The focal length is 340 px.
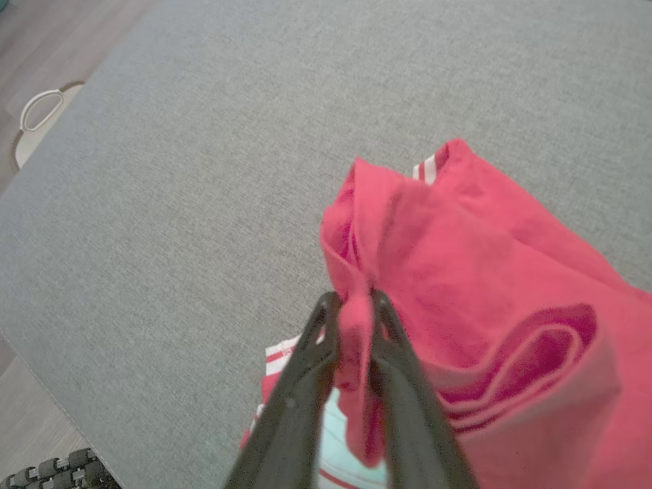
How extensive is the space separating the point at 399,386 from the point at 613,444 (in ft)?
0.324

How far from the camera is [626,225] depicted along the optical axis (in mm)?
160

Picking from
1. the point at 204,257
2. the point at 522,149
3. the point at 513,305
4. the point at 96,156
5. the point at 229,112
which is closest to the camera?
the point at 513,305

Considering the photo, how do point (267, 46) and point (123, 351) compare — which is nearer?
point (123, 351)

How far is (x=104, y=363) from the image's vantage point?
0.238 m

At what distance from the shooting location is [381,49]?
0.250 metres

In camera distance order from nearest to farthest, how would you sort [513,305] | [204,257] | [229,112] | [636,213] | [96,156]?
[513,305] < [636,213] < [204,257] < [229,112] < [96,156]

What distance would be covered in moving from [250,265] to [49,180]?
24.4cm

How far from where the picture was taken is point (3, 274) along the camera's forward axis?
301 mm

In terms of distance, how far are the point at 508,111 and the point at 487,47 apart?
0.200 feet

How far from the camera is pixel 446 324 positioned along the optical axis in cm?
12.3

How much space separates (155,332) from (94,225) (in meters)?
0.112

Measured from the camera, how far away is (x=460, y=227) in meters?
0.132

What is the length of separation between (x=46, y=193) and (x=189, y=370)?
234 mm

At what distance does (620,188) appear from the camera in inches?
6.59

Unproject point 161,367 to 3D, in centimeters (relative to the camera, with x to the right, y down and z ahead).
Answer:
(-10.5, 7.9, 22.1)

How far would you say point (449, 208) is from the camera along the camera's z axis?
134 millimetres

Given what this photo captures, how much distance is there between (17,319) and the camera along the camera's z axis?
0.916 feet

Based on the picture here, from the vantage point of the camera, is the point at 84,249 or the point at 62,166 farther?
the point at 62,166

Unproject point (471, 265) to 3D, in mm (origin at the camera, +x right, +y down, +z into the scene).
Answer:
(56, 8, 127)

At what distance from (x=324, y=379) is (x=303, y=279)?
5.22 inches

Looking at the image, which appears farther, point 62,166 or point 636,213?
point 62,166

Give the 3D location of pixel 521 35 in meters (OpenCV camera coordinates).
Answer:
(0.136, -0.146, 0.224)
